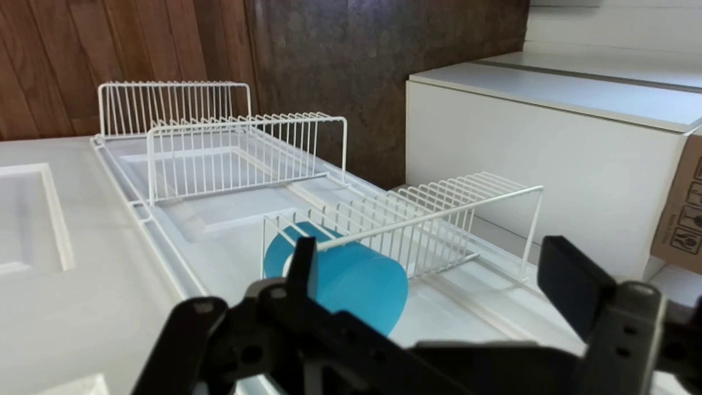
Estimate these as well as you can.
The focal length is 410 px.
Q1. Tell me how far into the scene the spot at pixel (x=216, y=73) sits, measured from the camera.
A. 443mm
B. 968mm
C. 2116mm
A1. B

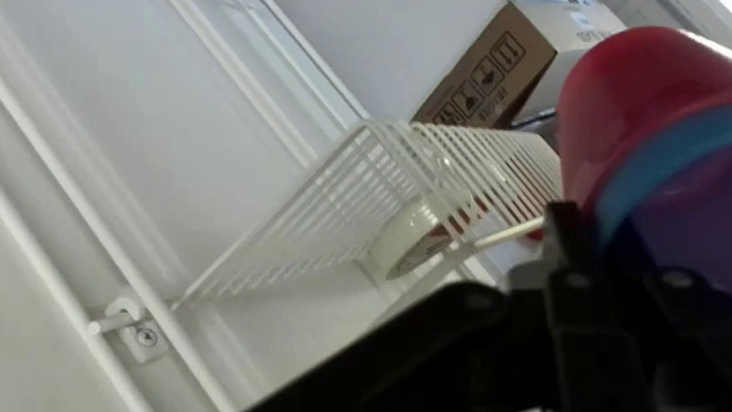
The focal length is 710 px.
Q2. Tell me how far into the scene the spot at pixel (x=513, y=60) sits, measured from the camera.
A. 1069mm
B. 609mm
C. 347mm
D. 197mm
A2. A

